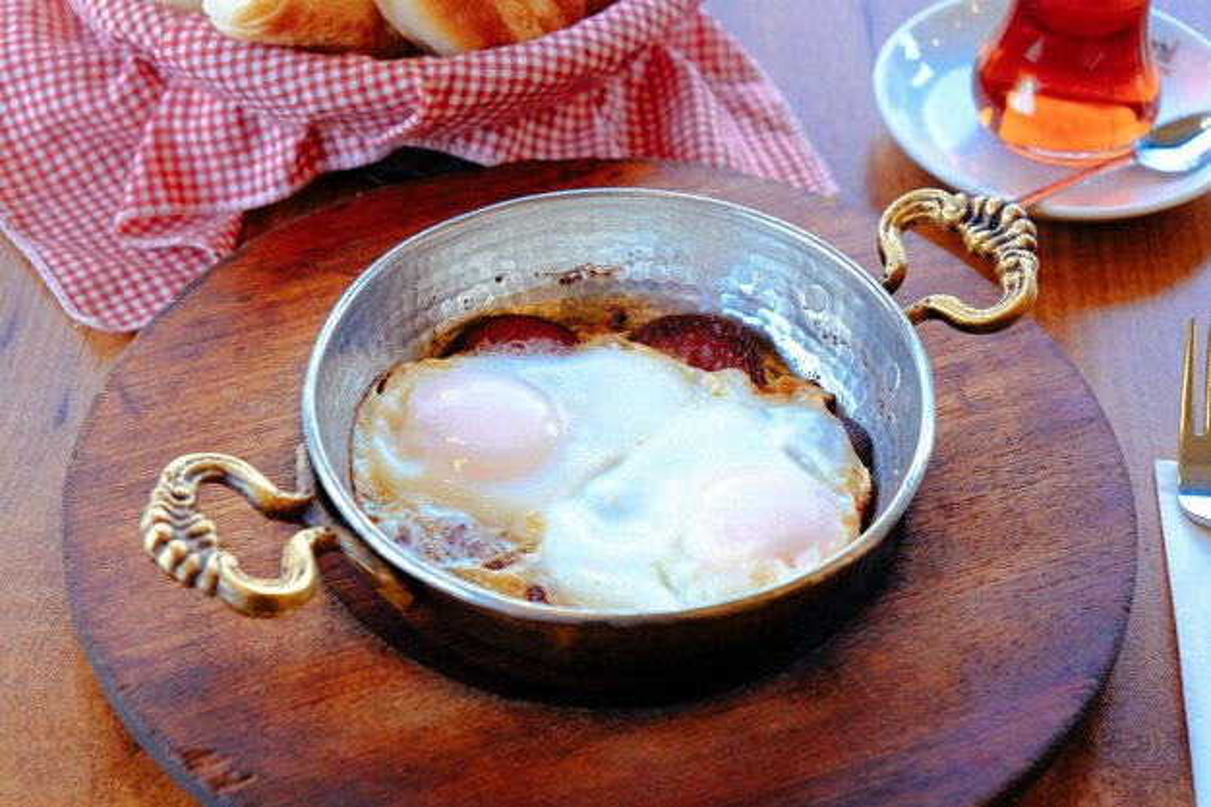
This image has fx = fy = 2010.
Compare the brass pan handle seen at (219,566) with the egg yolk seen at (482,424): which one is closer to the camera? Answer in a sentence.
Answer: It looks like the brass pan handle is nearer.
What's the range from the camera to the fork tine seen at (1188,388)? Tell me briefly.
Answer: 55.3 centimeters from the camera.
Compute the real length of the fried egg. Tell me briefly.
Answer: Somewhere around 13.3 centimeters.
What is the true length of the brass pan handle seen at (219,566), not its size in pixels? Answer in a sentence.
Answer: It measures roughly 6.2 centimeters.
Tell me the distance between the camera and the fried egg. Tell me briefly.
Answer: Approximately 52.1 centimeters.
